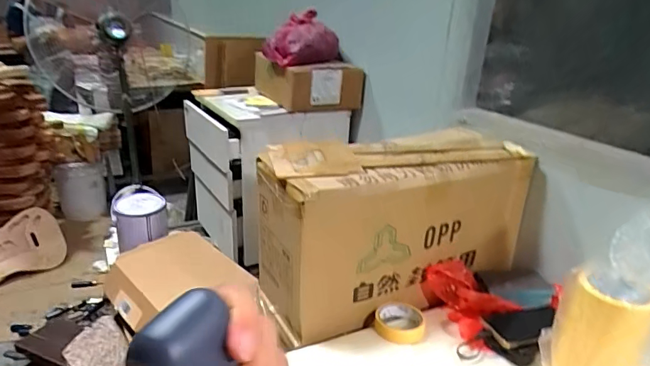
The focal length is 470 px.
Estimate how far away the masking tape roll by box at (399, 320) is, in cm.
84.6
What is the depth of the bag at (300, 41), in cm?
139.9
